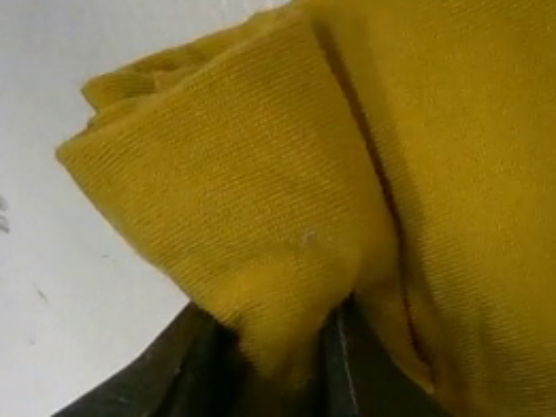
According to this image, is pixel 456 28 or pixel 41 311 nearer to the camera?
pixel 456 28

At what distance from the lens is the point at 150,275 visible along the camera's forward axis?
0.181 m

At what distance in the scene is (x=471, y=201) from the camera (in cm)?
12.5

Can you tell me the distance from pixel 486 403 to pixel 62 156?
0.251ft

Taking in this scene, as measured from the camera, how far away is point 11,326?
210mm

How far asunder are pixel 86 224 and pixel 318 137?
0.262 feet

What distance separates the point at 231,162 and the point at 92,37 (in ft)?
0.206

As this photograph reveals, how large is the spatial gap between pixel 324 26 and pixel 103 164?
40 mm

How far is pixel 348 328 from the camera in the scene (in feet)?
0.391

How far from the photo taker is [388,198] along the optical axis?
133 mm

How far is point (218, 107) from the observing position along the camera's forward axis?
0.121 metres

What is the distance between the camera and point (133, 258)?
0.181m

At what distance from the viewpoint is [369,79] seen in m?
0.128

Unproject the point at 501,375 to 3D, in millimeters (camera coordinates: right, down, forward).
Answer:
(35, 26, 128)

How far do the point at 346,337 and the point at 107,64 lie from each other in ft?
0.274

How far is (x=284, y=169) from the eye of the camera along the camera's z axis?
0.402 ft

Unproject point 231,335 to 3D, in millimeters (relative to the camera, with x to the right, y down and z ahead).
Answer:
(-7, 19, 127)

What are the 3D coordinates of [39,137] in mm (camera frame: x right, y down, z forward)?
(-52, -16, 186)

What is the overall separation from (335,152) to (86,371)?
104 mm

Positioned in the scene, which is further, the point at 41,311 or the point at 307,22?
the point at 41,311
